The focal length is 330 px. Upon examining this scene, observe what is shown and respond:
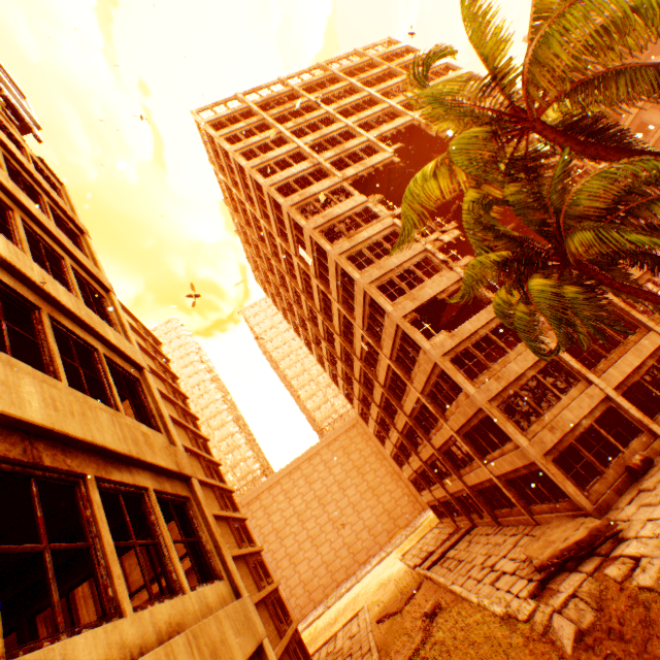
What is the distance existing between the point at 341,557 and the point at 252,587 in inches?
1246

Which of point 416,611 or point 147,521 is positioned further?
point 416,611

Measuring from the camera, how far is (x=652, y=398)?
771 inches

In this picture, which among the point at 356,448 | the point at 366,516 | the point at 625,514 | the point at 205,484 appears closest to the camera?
the point at 625,514

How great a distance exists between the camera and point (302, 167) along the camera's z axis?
26.1m

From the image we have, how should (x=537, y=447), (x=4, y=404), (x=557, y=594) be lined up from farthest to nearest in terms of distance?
(x=537, y=447), (x=557, y=594), (x=4, y=404)

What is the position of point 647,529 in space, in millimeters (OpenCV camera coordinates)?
(9842, 6193, 10242)

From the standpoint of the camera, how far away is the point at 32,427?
11.2 feet

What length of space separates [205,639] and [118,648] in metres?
1.40

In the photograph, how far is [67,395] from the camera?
4215mm

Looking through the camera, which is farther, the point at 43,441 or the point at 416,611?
the point at 416,611

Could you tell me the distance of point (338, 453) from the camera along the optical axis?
57688 mm

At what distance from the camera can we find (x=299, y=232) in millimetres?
24984

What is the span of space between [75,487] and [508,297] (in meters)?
8.69

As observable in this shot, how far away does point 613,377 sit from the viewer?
15.9 m

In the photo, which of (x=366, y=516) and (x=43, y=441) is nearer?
(x=43, y=441)

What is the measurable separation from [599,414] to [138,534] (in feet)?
60.1

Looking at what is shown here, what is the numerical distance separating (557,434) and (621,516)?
3.46m

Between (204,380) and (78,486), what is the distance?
78053 millimetres

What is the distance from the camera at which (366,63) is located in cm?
3541

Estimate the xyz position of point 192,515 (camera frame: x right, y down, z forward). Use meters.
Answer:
(-2.55, 3.43, 6.12)

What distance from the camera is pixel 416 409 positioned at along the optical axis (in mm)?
23578

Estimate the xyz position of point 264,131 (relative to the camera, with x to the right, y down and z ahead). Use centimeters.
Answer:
(-626, -1897, 3153)
